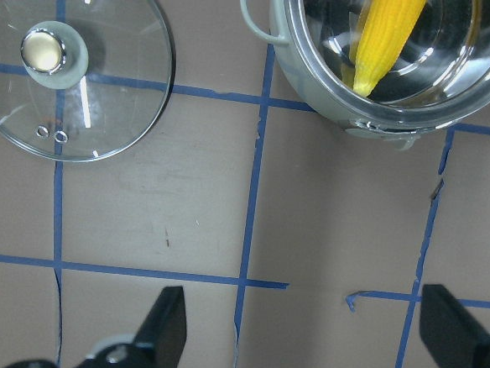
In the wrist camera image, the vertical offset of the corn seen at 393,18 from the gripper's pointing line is sixteen centimetres up.
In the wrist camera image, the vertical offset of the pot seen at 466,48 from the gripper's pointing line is fourteen centimetres up.
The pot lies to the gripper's right.
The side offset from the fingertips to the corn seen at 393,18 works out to ten centimetres to the right.
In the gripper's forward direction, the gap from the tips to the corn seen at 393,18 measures twenty-six centimetres.
